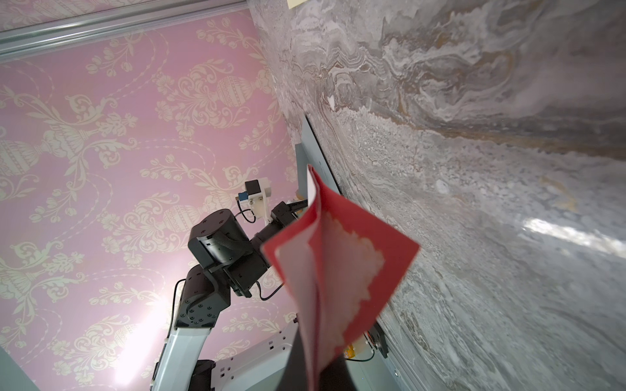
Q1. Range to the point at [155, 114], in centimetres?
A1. about 60.3 cm

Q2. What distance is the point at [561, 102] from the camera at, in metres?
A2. about 0.084 m

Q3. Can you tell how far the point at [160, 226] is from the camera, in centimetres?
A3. about 66.0 cm

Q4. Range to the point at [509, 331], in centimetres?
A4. about 14.3 cm

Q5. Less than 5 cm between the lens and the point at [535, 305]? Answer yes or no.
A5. no

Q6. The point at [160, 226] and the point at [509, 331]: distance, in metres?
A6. about 0.782 m

